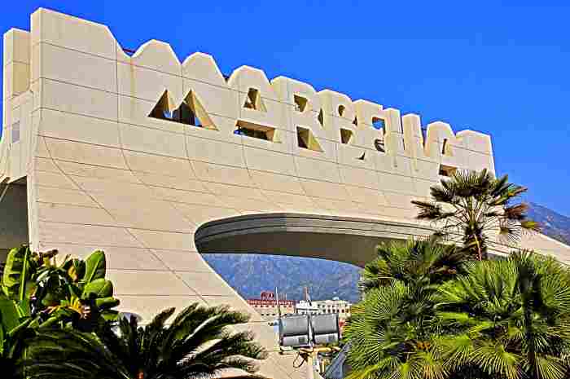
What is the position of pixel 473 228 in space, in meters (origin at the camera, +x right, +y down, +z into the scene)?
(5.56, 1.15, 22.44)

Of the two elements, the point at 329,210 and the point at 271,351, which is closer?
the point at 271,351

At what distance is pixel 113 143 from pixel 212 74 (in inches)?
208

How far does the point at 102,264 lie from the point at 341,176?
16034 millimetres

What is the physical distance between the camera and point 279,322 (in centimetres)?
1459

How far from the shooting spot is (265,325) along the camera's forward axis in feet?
68.1

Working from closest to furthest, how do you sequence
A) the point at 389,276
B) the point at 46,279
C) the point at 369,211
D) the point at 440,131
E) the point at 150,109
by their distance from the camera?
the point at 46,279
the point at 389,276
the point at 150,109
the point at 369,211
the point at 440,131

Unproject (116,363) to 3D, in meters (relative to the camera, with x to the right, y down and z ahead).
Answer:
(-2.71, 2.79, 12.23)

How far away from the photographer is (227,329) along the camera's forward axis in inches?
719

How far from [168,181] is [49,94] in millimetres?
4411

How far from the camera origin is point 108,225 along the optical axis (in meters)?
20.7

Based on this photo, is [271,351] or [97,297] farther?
[271,351]

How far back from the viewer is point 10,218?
2516 centimetres

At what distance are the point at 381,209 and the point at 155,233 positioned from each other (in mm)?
12176

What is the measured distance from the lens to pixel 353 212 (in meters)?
29.4

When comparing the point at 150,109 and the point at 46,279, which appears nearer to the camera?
the point at 46,279

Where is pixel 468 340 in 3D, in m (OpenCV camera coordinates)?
(3.56, 2.92, 14.76)

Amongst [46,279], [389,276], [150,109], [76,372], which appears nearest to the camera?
[76,372]

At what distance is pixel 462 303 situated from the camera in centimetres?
1572

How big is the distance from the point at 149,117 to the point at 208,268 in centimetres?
626

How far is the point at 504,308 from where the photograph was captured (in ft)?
48.7

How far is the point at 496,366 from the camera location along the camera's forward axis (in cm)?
1400

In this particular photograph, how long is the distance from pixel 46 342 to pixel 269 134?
58.9 feet
